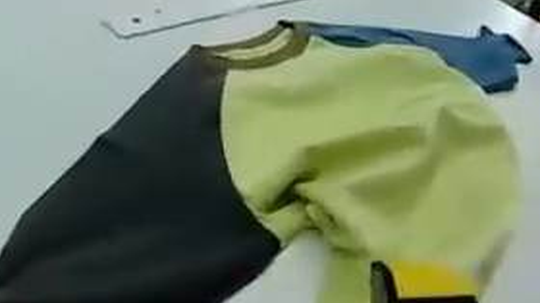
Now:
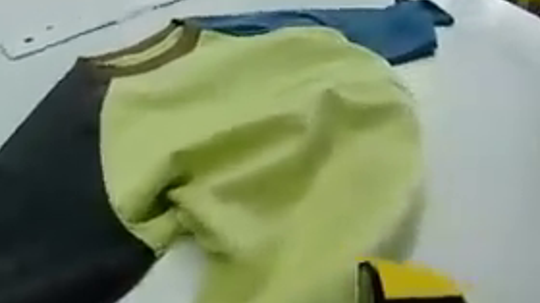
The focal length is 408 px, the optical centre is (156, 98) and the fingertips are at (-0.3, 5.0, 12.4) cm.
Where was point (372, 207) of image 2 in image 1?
[480, 222]
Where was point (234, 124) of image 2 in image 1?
[360, 128]
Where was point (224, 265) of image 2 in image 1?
[347, 261]
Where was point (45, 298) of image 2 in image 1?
[166, 282]
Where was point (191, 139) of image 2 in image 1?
[321, 137]
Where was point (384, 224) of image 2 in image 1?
[489, 241]
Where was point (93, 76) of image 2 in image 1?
[208, 65]
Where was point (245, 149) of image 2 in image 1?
[366, 154]
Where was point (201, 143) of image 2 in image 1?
[331, 142]
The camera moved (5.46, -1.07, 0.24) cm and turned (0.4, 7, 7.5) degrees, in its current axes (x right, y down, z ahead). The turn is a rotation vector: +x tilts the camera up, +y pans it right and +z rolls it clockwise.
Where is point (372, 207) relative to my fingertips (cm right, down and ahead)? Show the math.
Match in image 1: (480, 222)
Lens distortion: too large to triangulate
Estimated depth ≈ 19.5 cm
Right of the camera ≈ 11.8 cm
Down from the camera ≈ 5.9 cm
Offset = (right, down, depth) - fingertips = (11.8, 5.9, 19.5) - (-0.3, 5.0, 12.4) = (12.1, 0.9, 7.1) cm
If I closed now, would that point be between the fingertips? no
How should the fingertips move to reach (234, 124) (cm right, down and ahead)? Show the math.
Match in image 1: (360, 128)
Lens distortion: too large to triangulate
Estimated depth ≈ 24.8 cm
Right of the camera = (x - centre x) · depth / focal length = (234 - 156) · 24.8 / 408 = 4.7 cm
Down from the camera = (y - centre y) · depth / focal length = (124 - 98) · 24.8 / 408 = 1.6 cm
Offset = (right, down, depth) - fingertips = (4.7, 1.6, 24.8) - (-0.3, 5.0, 12.4) = (5.0, -3.4, 12.4) cm
If I closed now, would that point be between the fingertips? no
